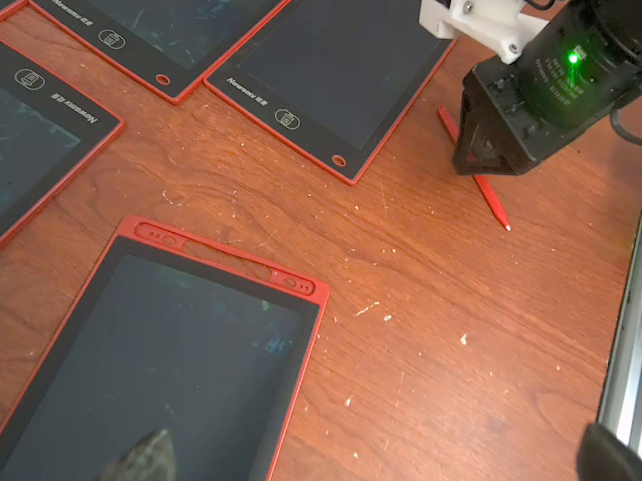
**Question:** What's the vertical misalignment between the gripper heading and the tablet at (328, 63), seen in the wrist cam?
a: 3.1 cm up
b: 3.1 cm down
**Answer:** a

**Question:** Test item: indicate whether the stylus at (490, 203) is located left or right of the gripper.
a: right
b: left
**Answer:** a

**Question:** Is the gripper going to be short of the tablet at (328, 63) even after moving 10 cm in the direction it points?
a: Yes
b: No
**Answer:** a

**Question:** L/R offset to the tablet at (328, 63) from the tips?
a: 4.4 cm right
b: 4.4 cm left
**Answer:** b

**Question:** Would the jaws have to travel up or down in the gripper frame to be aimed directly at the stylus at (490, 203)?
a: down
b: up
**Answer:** a

